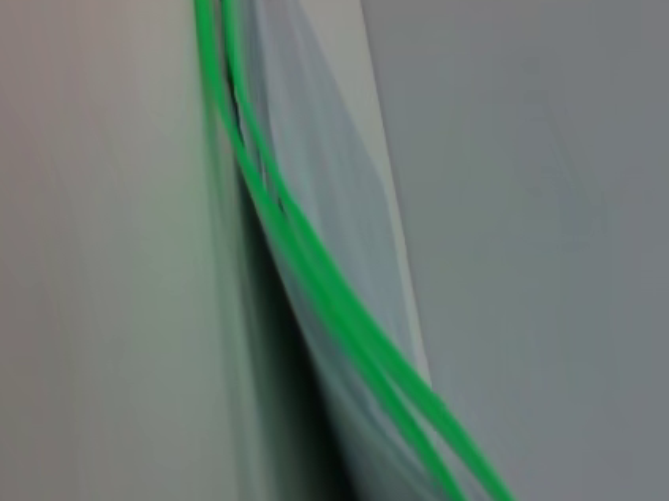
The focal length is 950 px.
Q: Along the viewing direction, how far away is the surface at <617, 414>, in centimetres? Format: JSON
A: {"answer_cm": 44.8}
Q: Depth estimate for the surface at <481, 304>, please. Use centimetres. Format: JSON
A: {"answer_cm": 48.0}
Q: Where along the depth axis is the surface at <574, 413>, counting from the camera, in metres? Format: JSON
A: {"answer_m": 0.452}
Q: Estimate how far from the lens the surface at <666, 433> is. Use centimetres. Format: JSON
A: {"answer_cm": 44.0}
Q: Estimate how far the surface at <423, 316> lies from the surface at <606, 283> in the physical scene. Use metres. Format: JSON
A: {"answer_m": 0.092}
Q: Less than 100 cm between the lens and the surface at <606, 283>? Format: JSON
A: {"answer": true}
